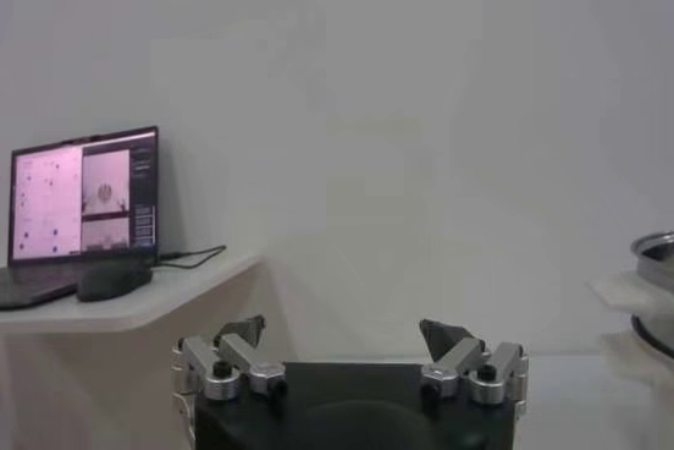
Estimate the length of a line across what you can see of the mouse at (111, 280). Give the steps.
Physical size: about 9.5 cm
Endpoints: (77, 289), (150, 271)
Size in pixels = sqrt((150 - 77)^2 + (289 - 271)^2) = 75 px
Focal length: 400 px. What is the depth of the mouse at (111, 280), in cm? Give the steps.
Distance from the camera = focal length * physical size / size in pixels = 400 * 9.5 / 75 = 50.7 cm
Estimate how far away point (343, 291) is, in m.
0.71
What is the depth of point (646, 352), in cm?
33.9
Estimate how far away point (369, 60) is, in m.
0.66
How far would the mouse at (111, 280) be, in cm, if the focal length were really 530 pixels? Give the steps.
Distance from the camera = focal length * physical size / size in pixels = 530 * 9.5 / 75 = 67.1 cm
